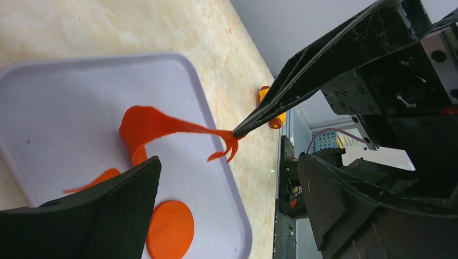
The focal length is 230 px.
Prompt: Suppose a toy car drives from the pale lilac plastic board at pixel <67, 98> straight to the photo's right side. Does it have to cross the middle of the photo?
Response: Yes.

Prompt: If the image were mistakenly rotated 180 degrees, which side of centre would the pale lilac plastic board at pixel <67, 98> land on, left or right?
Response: Right.

